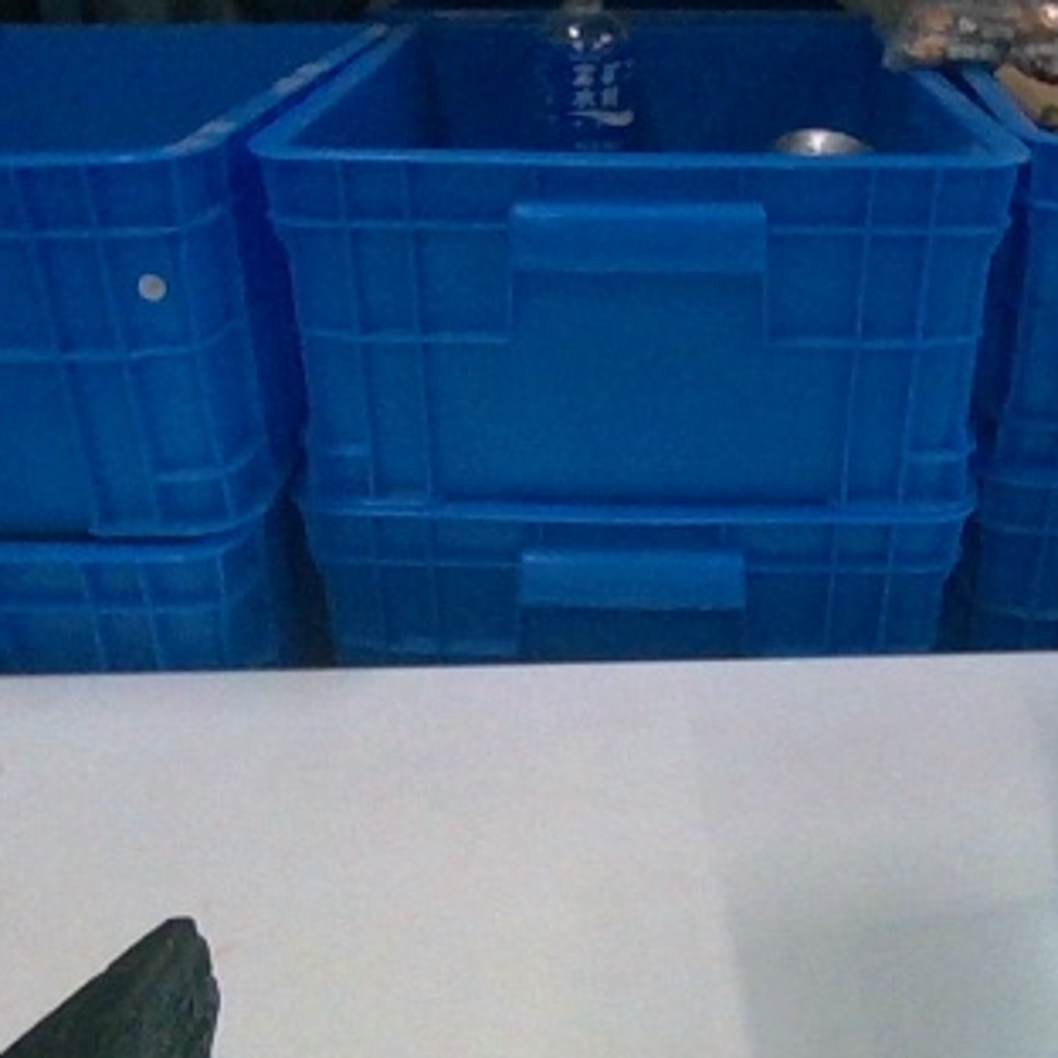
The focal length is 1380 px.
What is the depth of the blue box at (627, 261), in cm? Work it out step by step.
Physical span ≈ 28.8 cm
Edge pixels: (293, 261), (985, 261)
Span in the image = 985 - 293 = 692 px
Depth = focal length * physical span / span in the image = 1380 * 28.8 / 692 = 57.4 cm
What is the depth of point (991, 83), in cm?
71.4
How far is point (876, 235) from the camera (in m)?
0.562
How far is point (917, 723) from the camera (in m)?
0.566
